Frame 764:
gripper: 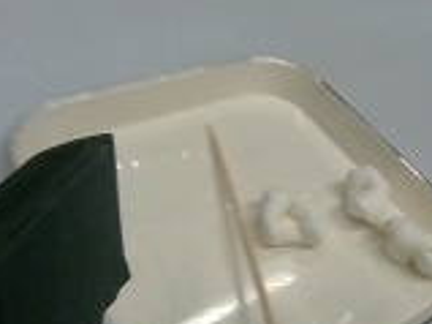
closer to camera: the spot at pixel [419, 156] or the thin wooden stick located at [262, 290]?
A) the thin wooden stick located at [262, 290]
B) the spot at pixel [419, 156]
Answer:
A
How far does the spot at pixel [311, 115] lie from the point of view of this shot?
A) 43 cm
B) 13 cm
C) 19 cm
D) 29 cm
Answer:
D
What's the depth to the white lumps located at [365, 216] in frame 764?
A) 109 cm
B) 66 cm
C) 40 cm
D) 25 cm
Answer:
D
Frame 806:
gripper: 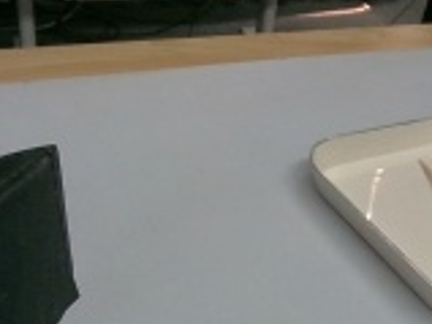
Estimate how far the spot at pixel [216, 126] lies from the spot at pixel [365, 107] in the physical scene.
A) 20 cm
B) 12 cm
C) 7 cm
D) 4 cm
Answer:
B
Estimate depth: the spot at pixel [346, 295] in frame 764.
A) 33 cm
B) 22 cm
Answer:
B
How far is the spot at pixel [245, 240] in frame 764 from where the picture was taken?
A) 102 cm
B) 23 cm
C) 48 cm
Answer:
B
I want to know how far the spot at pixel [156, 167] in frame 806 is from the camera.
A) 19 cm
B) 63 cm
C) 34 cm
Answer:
C
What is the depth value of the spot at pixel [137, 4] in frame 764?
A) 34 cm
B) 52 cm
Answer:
A
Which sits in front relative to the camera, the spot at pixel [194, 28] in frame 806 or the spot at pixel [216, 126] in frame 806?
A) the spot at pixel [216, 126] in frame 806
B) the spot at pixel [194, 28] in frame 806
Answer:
A
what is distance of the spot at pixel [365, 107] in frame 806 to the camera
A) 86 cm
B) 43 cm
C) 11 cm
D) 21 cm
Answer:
B
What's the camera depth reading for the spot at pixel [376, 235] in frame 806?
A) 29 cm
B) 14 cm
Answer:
A
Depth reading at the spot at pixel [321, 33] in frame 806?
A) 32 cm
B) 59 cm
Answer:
B
